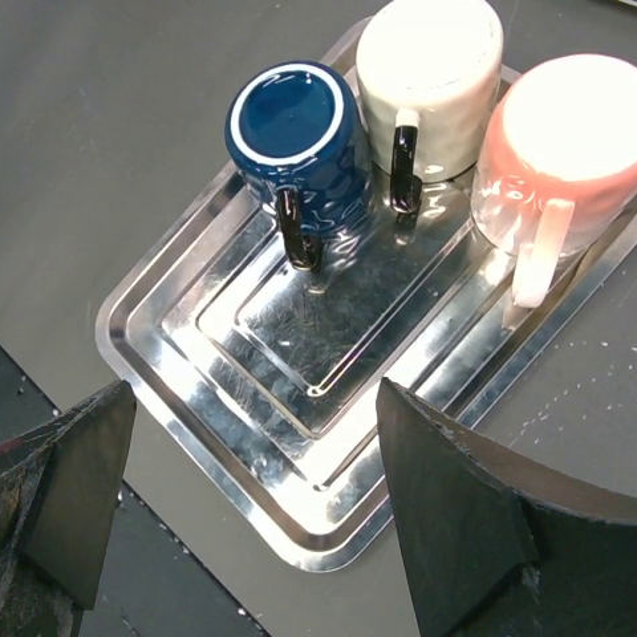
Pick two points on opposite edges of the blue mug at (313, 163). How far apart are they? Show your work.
Actual span ≈ 11.3 cm
Edge pixels: (262, 73), (348, 224)
Span in the image = √((348 - 262)² + (224 - 73)²) = 174 px
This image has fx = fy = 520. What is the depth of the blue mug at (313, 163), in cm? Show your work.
Depth = focal length × actual span / span in the image = 520 × 11.3 / 174 = 33.8 cm
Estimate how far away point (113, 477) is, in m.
0.127
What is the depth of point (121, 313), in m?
0.406
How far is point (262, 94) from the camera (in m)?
0.322
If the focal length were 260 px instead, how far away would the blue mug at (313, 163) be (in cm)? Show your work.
Depth = focal length × actual span / span in the image = 260 × 11.3 / 174 = 16.9 cm
